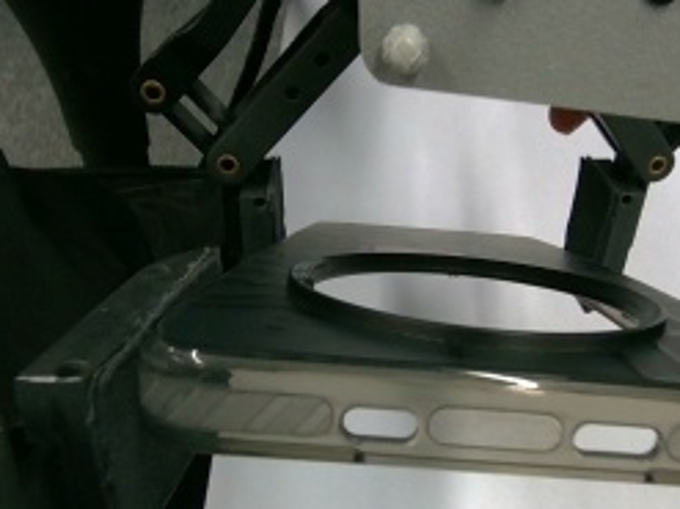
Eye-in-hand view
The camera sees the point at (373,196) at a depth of 26.9 centimeters.
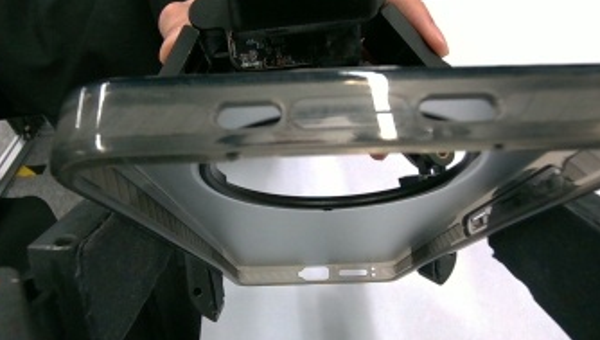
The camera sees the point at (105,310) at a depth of 7.1 centimeters.
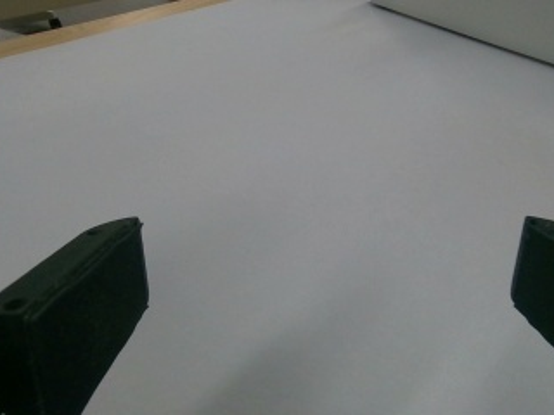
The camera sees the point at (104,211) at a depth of 19.4 centimeters.
